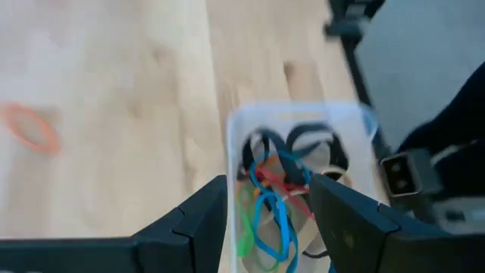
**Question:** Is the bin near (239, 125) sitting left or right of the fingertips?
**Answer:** left

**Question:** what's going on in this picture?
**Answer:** a dark gripper is over a clear plastic container of colourful stretchy-looking bands on a light wooden table, with another band lying off to the left.

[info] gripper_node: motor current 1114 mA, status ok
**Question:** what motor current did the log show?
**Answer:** 1114 mA

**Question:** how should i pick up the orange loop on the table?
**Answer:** pinch it gently by one side

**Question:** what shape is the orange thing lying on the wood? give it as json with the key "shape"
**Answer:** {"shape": "ring"}

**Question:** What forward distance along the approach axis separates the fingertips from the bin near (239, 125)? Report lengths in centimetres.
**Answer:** around 18.3 centimeters

